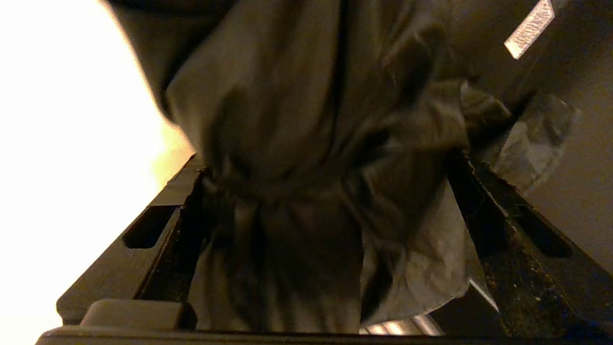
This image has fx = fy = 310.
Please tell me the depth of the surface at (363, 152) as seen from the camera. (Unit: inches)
3.9 in

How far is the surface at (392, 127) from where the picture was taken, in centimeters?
9.6 cm

